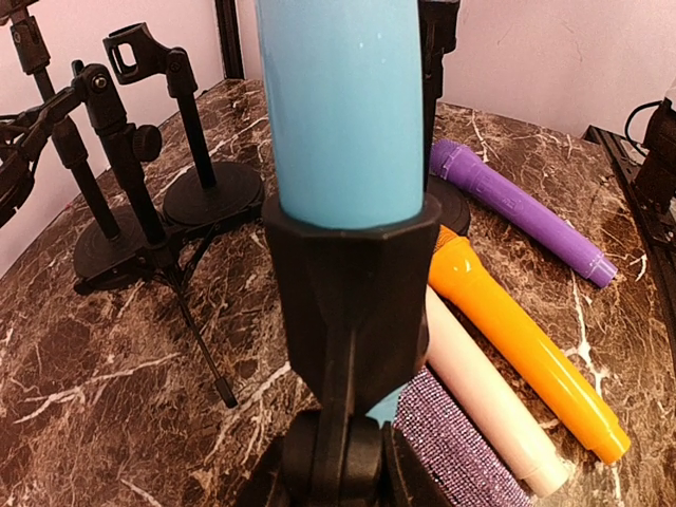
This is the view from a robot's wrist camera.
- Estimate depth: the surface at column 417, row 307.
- ~7.5 centimeters
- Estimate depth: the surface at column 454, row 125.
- ~48.8 centimeters
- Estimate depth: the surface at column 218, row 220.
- ~33.6 centimeters
